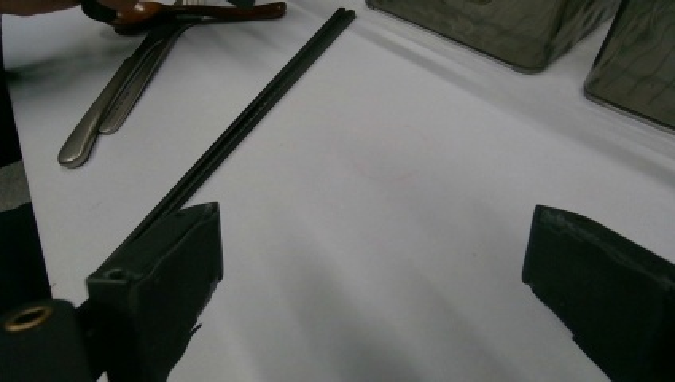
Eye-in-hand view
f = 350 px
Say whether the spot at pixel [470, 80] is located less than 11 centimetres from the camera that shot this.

No.

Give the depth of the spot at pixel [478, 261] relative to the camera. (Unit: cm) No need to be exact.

14

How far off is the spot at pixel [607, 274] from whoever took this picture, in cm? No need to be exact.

7

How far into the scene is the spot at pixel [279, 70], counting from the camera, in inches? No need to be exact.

9

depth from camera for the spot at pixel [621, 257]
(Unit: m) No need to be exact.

0.06

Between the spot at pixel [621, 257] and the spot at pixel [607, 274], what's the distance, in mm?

5

